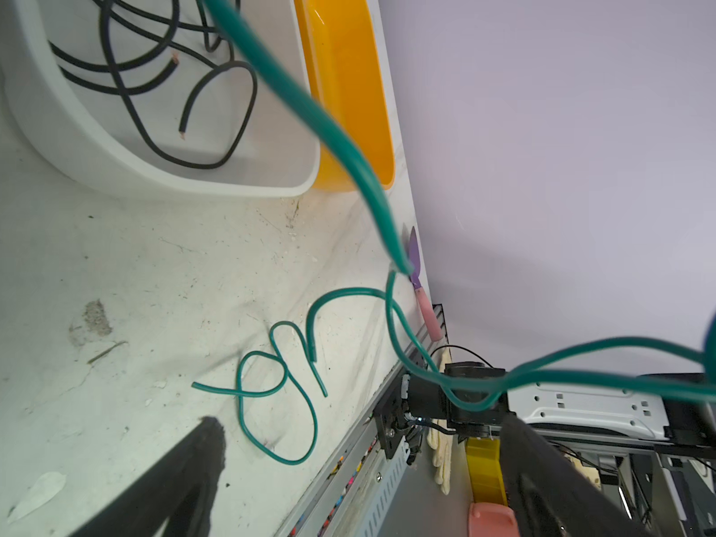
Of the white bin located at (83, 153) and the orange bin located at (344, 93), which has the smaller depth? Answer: The white bin.
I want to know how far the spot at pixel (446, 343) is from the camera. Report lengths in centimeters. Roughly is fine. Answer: 75 centimeters.
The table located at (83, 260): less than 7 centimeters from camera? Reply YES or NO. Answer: NO.
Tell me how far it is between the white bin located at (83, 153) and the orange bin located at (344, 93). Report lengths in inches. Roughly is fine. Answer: 13 inches.
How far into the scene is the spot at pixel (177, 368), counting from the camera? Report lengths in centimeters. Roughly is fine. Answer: 19 centimeters.
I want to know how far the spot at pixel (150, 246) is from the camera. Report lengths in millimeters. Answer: 184 millimeters.
